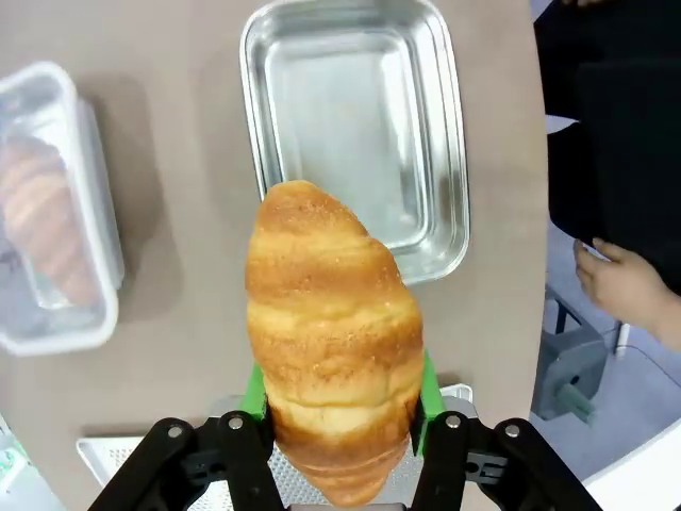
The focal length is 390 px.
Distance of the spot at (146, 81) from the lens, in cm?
23.3 centimeters
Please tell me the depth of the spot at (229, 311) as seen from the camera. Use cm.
29.2 centimeters
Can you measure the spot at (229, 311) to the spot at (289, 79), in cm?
18.1 centimeters
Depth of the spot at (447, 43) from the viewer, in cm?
20.4 centimeters
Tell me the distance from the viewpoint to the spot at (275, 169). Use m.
0.241 meters
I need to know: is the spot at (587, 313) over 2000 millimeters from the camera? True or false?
False
